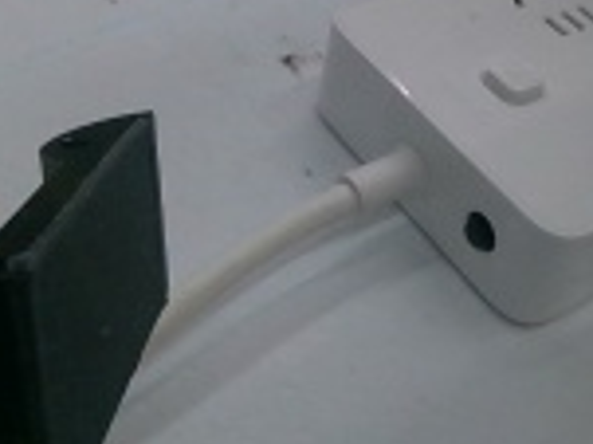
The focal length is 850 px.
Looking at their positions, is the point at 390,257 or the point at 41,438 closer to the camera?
the point at 41,438

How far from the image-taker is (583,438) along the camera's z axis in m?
0.165

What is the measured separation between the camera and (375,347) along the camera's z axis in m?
0.177

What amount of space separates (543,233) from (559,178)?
0.052 feet

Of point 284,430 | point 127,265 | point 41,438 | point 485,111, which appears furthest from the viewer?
point 485,111

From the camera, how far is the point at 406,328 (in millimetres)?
181

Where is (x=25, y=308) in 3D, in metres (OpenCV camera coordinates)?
(-0.023, 0.007, 0.074)

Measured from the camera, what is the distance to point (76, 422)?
3.28 inches

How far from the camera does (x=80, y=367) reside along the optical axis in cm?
8.5

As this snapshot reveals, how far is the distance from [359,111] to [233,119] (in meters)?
0.036

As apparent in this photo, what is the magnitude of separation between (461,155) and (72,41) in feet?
0.396

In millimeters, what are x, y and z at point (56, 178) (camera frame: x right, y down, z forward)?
(-25, -5, 90)

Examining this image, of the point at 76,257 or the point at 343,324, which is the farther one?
the point at 343,324

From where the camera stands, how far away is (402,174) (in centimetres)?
18.9

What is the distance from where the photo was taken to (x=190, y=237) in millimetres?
194

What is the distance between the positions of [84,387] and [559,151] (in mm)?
125

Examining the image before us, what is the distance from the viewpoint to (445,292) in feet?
0.619

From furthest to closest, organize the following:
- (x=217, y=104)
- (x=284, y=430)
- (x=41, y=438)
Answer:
(x=217, y=104)
(x=284, y=430)
(x=41, y=438)

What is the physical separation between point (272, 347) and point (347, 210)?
0.033 m

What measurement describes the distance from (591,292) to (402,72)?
0.213ft

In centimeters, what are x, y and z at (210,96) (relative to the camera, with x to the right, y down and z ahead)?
(-2.3, -3.4, 22.8)

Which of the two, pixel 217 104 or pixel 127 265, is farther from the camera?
pixel 217 104

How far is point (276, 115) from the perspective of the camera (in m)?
0.225
